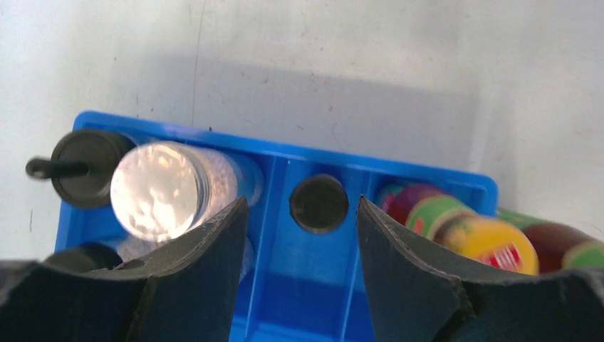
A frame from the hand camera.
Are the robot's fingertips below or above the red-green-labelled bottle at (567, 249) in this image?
above
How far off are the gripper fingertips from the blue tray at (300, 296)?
205 millimetres
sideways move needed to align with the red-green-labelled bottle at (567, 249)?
163 millimetres to the right
